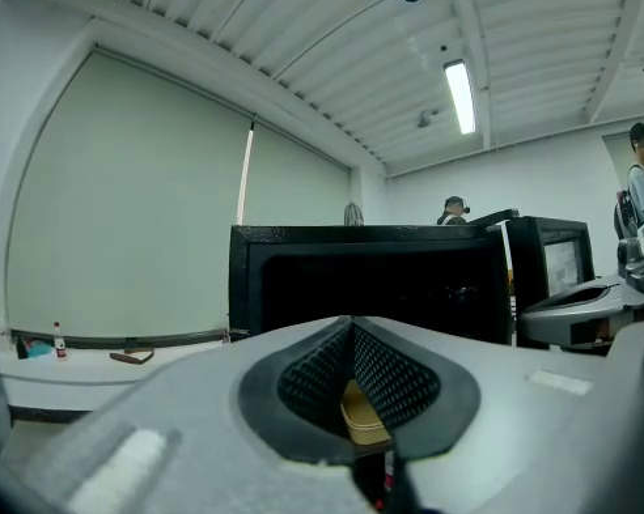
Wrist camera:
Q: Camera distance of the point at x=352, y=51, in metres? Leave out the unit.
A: 1.19
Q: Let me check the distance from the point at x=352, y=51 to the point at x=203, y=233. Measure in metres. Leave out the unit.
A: 2.08
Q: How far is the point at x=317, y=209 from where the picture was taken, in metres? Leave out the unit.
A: 2.42
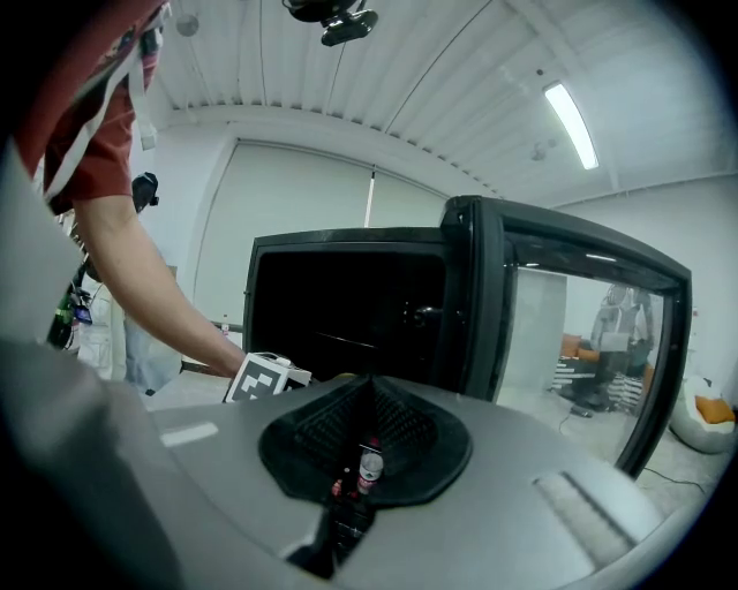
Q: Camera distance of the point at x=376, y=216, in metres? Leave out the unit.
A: 1.97
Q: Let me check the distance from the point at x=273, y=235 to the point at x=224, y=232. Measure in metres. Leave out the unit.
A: 1.82
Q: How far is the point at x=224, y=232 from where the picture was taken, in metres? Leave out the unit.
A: 1.42
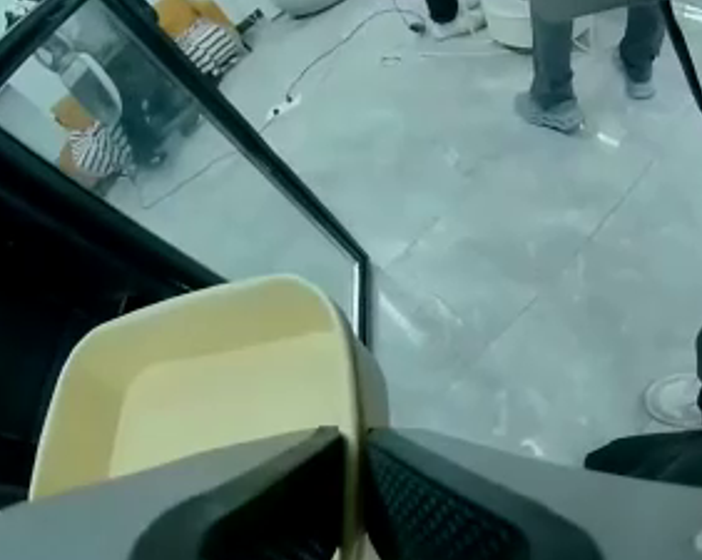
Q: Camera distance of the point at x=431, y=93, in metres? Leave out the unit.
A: 1.43
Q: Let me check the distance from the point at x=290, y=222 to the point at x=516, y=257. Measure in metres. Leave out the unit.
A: 0.62
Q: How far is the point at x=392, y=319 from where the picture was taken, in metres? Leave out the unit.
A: 1.10
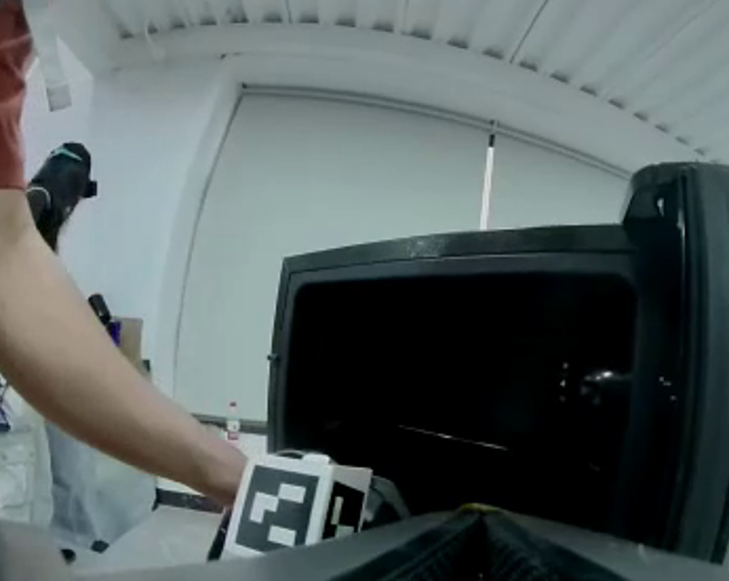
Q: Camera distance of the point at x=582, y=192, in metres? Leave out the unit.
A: 1.93
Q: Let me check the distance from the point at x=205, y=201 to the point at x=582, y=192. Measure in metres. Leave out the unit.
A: 2.49
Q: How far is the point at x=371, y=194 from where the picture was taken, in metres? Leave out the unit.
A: 1.99
